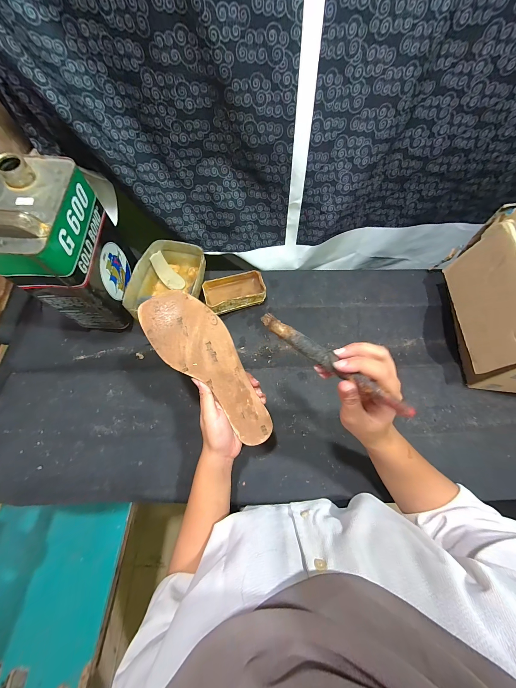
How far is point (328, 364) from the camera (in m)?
0.228
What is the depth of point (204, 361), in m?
0.322
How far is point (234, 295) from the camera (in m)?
0.520
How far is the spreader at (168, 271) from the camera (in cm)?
55.0
